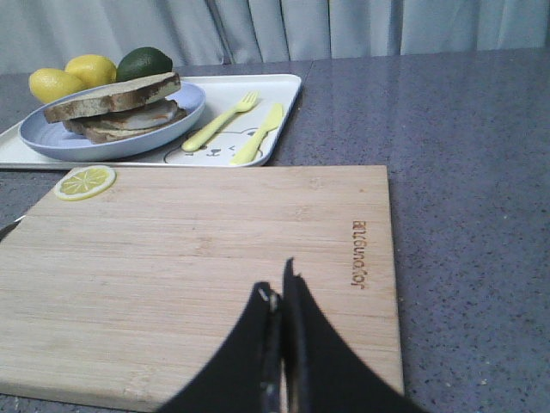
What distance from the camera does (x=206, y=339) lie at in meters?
0.259

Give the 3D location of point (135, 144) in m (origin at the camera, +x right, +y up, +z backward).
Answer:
(-0.149, 0.057, -0.463)

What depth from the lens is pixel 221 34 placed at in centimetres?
73.5

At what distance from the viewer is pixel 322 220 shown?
33.8cm

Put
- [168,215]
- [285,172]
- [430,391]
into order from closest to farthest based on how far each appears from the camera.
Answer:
[430,391] → [168,215] → [285,172]

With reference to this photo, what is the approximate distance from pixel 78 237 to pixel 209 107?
0.297 metres

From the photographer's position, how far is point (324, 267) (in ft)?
0.972

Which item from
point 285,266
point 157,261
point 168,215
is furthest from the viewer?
point 168,215

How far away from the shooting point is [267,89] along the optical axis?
0.628 m

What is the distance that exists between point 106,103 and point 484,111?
0.429 metres

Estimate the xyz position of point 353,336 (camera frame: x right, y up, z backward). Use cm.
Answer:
(4.7, -8.2, -24.8)

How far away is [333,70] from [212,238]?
1.440 ft

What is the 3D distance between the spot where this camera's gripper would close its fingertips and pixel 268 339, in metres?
0.033

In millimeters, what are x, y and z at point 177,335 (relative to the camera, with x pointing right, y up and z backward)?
(-59, -86, -263)

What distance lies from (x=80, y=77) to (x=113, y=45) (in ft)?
0.602

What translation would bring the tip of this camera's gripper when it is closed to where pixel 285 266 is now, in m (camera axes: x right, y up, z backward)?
(0.006, -0.015, -0.171)

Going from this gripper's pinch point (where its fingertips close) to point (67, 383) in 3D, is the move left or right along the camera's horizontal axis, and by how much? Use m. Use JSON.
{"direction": "left", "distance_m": 0.121}

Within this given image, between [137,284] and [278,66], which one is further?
[278,66]

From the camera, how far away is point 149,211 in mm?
379

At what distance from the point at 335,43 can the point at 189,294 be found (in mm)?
551

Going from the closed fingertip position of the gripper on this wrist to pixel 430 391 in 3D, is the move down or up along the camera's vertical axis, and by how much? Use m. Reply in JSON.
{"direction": "down", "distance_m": 0.075}

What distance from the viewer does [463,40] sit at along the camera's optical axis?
2.196 feet

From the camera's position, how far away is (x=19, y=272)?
0.331m

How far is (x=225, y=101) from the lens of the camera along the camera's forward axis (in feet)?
1.997

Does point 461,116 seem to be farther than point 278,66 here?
No

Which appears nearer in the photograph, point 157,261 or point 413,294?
point 413,294
